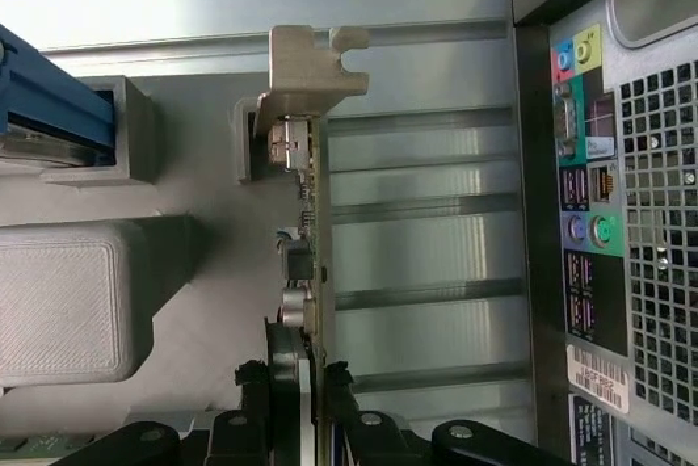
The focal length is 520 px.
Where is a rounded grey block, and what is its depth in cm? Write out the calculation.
Location: (63, 301)
Opposite edges: (85, 222), (94, 382)
Size in the image = sqrt((94 - 85)^2 + (382 - 222)^2) = 160 px
Real size: about 2.8 cm
Distance = focal length * real size / size in the image = 520 * 2.8 / 160 = 9.1 cm
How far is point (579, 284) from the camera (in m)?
0.211
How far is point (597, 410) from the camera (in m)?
0.223
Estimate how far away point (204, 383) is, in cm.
23.3
